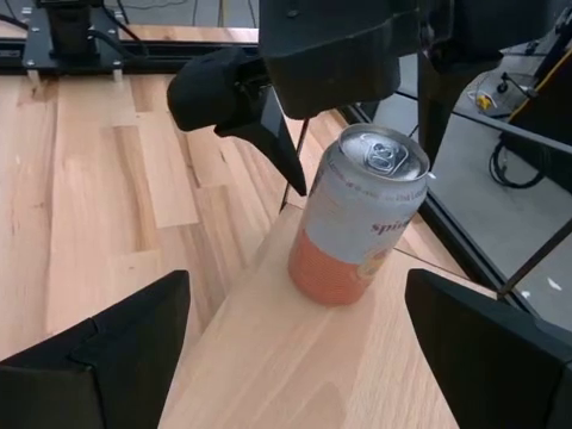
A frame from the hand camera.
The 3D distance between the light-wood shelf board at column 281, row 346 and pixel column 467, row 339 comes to 198mm.
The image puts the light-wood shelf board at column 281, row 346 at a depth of 264mm.
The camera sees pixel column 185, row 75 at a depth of 220mm.
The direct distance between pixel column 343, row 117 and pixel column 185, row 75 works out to 408mm.
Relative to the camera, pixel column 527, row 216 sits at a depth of 1917mm.
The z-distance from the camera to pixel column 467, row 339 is 81mm.
